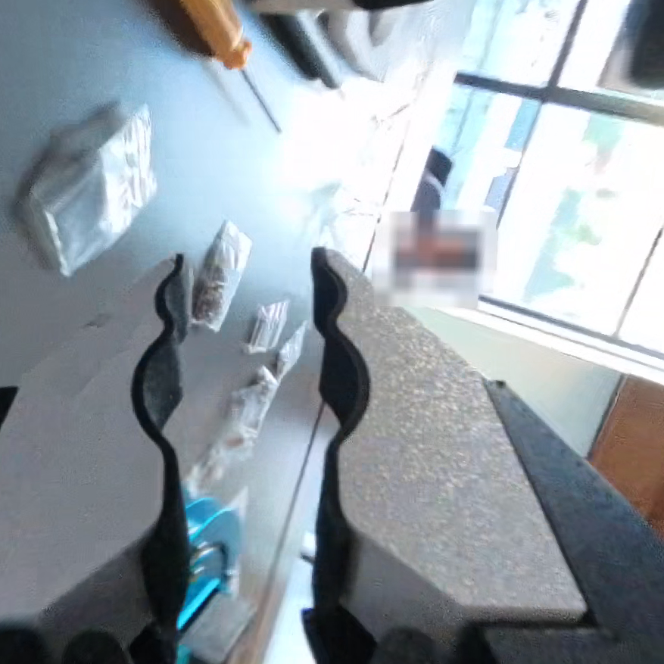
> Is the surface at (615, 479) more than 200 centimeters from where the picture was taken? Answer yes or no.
yes
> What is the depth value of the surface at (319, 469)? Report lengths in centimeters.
around 90.0 centimeters
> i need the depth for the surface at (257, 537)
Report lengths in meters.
around 0.673 meters
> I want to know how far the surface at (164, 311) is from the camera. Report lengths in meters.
around 0.110 meters
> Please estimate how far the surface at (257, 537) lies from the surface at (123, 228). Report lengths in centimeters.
around 50.6 centimeters
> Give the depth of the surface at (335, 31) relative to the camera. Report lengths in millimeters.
around 374 millimeters
